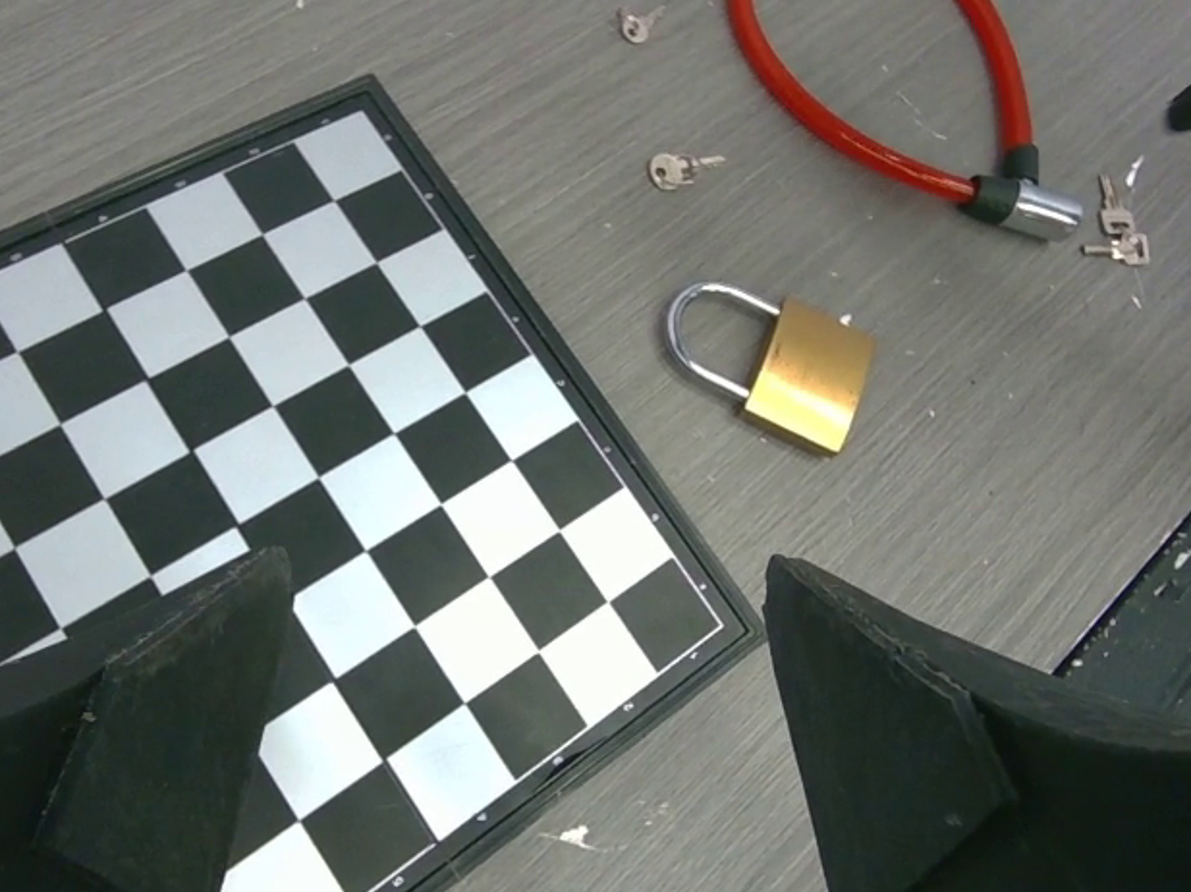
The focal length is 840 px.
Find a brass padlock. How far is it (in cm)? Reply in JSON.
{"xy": [802, 396], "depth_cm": 39.1}
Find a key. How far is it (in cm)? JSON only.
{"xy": [1114, 217], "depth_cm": 47.7}
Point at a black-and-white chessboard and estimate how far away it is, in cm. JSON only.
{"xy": [240, 362], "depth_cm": 34.4}
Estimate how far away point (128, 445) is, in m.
0.327
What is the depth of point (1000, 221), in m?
0.451
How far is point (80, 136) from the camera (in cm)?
38.0
